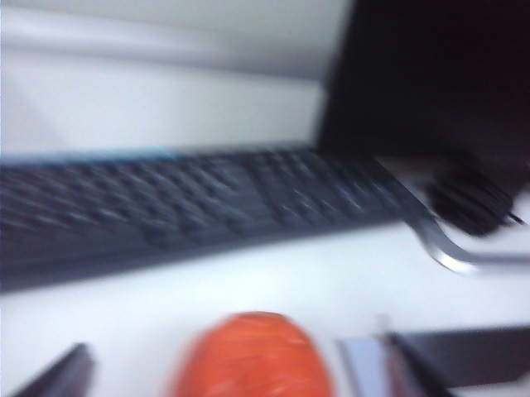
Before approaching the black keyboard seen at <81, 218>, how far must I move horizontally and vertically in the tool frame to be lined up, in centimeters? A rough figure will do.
left: 13 cm, then down: 6 cm
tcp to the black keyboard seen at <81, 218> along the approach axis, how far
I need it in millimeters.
about 159 mm
